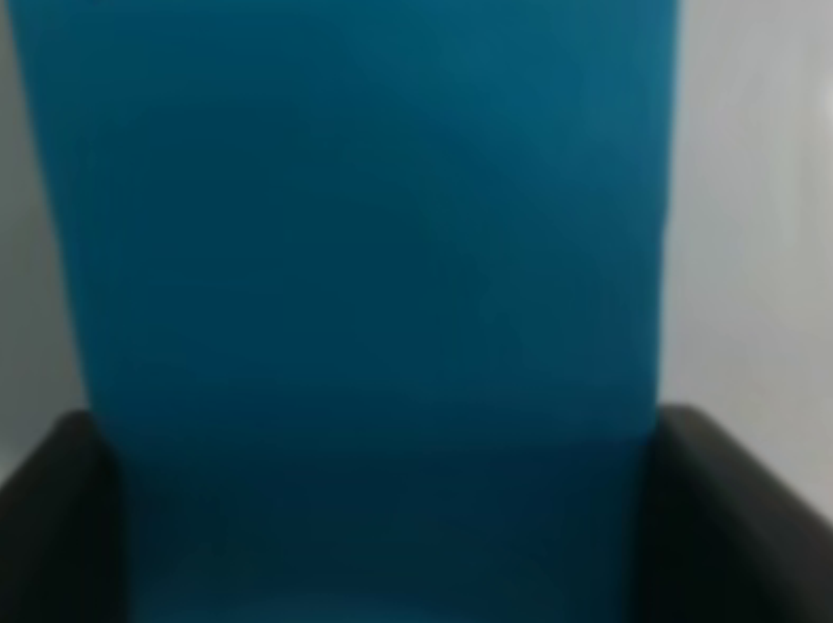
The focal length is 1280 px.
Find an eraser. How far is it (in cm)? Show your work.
Location: (349, 275)
Endpoints: (64, 259), (660, 259)
Span in the image = 660 - 64 = 596 px
Physical span ≈ 4.7 cm
Depth = focal length · physical span / span in the image = 1280 · 4.7 / 596 = 10.1 cm
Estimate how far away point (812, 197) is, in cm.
14.4
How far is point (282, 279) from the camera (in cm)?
10.2
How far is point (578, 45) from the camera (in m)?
0.095
